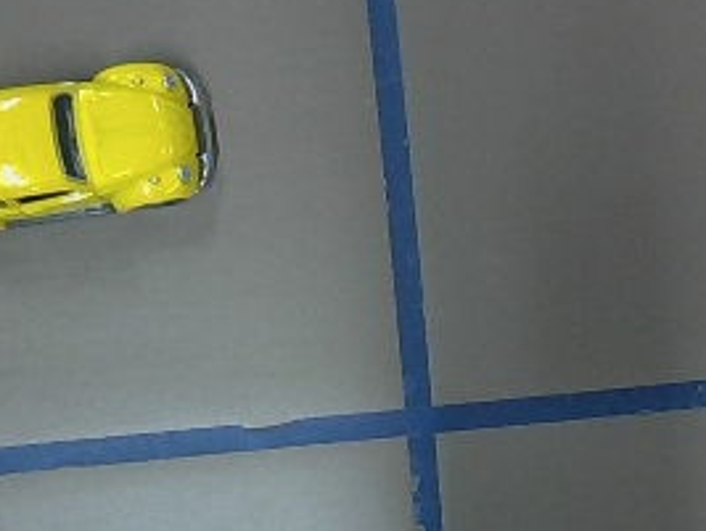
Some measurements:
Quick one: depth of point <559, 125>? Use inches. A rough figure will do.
about 17 in
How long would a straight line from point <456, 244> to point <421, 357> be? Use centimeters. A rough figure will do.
about 4 cm
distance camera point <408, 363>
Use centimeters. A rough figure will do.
about 44 cm
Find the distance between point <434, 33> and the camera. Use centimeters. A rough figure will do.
about 44 cm
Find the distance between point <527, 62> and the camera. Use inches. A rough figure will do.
about 17 in
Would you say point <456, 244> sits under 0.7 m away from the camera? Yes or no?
yes
